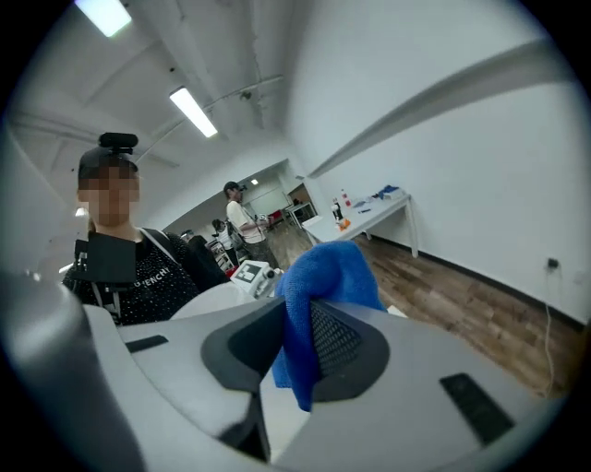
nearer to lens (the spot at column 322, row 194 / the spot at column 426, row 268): The spot at column 426, row 268.
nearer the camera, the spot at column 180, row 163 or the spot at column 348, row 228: The spot at column 348, row 228.
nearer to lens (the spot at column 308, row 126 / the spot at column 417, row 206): The spot at column 417, row 206.
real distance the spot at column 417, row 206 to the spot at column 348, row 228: 80 centimeters.
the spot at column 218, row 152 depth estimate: 312 centimeters.
